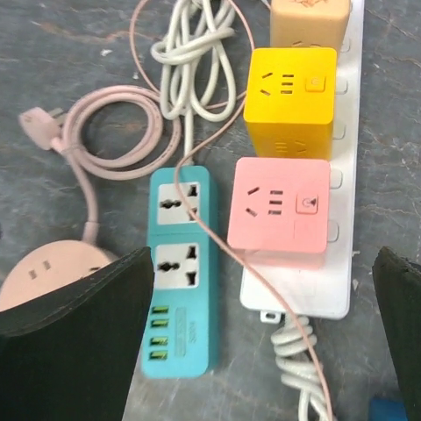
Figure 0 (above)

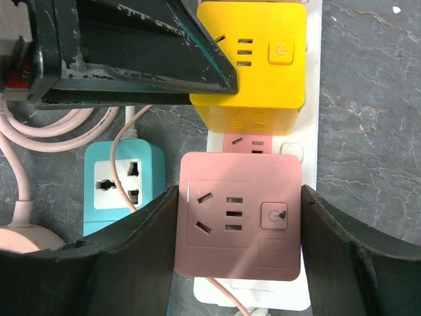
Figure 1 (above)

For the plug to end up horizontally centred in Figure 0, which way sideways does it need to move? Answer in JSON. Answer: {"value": "right"}
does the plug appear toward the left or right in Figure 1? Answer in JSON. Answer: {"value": "left"}
